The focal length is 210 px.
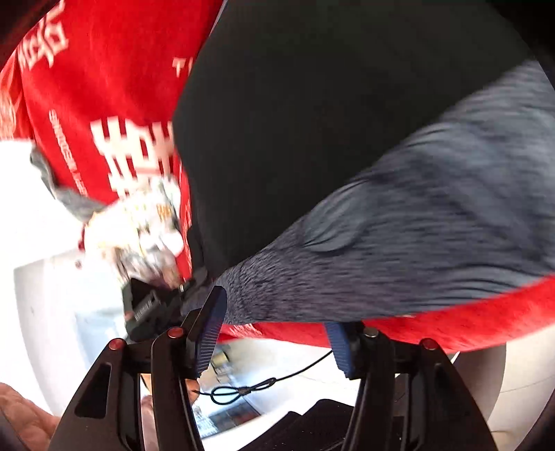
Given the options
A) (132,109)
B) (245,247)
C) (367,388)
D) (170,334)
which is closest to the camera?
(367,388)

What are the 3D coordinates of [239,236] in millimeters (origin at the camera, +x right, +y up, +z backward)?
(-26, 0, -174)

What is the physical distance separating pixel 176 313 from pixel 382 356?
244 millimetres

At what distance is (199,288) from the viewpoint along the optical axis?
0.830 ft

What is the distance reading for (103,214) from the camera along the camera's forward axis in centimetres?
65.2

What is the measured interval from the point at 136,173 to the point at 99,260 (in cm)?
40.1

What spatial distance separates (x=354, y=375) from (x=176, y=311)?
0.774 feet

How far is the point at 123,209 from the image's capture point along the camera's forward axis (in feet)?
2.092

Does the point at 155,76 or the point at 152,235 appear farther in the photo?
the point at 152,235

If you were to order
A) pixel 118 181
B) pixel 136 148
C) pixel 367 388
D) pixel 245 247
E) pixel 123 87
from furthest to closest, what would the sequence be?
pixel 118 181, pixel 136 148, pixel 123 87, pixel 245 247, pixel 367 388

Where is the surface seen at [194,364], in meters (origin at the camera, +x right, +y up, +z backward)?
(-0.027, -0.045, -0.061)

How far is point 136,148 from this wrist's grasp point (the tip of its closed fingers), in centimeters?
59.4

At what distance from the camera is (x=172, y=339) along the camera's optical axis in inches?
2.72

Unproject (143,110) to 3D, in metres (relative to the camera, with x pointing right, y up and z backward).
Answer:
(-0.301, 0.297, -0.370)

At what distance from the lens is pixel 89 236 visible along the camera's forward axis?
25.44 inches

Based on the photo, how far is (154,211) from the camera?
610 mm

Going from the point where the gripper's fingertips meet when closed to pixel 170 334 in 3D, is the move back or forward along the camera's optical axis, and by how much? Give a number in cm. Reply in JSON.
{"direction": "back", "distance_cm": 5.7}

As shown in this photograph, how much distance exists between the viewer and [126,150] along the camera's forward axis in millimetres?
479

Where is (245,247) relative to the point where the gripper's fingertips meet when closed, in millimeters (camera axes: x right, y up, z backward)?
(-22, 28, -41)

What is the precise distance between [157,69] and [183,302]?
434 mm

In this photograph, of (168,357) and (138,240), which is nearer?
(168,357)

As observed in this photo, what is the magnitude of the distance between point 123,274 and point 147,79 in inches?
27.58

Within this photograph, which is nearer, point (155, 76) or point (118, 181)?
point (155, 76)

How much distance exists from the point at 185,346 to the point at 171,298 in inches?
7.93

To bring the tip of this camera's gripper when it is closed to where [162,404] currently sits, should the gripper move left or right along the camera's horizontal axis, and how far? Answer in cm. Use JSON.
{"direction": "left", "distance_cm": 3.2}

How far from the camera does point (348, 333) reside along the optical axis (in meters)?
0.075

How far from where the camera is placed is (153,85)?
12.49 inches
